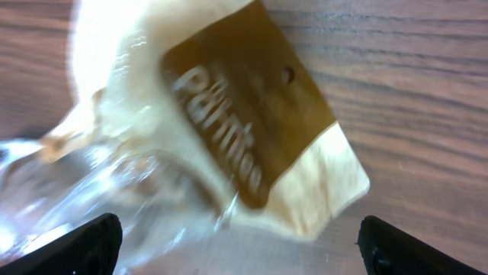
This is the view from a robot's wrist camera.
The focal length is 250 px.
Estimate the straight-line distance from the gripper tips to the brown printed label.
5.3 centimetres

